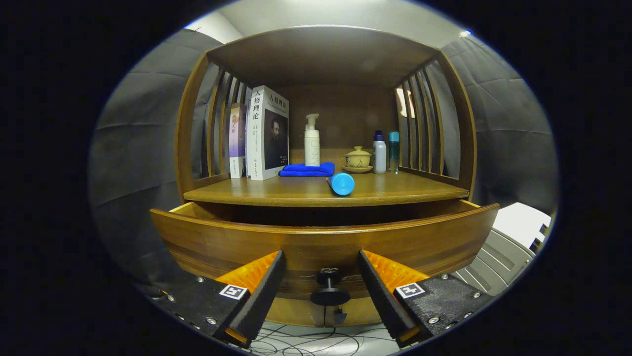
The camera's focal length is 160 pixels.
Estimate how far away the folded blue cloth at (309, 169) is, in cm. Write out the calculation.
True size ≈ 13.3 cm
Opposite edges: (283, 169), (334, 169)
Apparent size = 334 − 283 = 51 px
Distance = focal length × true size ÷ apparent size = 160 × 13.3 ÷ 51 = 41.7 cm
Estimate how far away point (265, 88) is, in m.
0.321
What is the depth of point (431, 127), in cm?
31.3
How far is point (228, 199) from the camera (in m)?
0.220
